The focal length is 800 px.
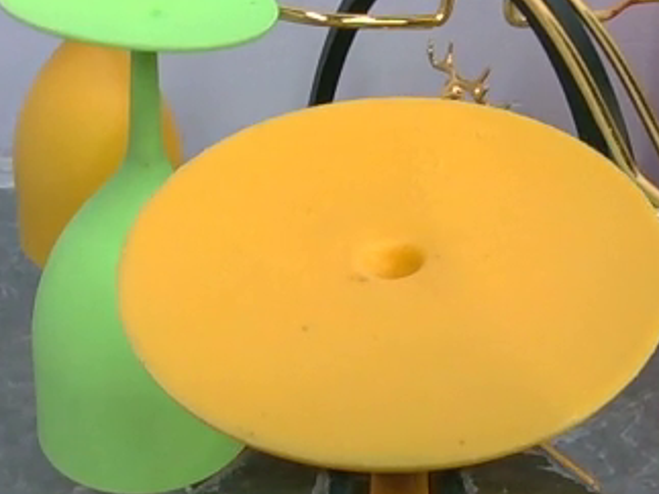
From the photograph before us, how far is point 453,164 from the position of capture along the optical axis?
122 millimetres

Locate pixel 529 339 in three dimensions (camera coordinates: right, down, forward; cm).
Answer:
(2.4, 1.1, 9.4)

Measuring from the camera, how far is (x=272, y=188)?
0.120m

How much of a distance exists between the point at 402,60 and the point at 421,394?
0.522 metres

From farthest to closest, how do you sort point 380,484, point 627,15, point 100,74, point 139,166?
point 627,15 → point 100,74 → point 139,166 → point 380,484

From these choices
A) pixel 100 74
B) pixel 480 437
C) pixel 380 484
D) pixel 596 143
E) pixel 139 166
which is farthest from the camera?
pixel 100 74

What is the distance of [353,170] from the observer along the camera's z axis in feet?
0.401

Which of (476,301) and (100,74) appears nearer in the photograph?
(476,301)

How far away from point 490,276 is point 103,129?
0.278m

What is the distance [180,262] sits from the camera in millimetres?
108

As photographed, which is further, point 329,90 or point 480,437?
point 329,90

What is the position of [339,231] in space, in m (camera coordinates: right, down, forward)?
(0.002, -0.002, 0.112)

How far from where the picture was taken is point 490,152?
124 mm

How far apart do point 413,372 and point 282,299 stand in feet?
0.066

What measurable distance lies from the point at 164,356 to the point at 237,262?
0.017 m

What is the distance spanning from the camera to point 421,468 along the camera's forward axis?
0.085 metres

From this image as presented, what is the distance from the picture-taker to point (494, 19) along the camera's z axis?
0.576m

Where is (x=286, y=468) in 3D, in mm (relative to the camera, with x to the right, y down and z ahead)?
(-5, 25, 89)

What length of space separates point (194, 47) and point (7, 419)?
29.9 cm

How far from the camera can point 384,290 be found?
0.102m

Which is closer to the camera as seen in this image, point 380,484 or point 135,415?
point 380,484

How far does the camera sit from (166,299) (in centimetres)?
10.3
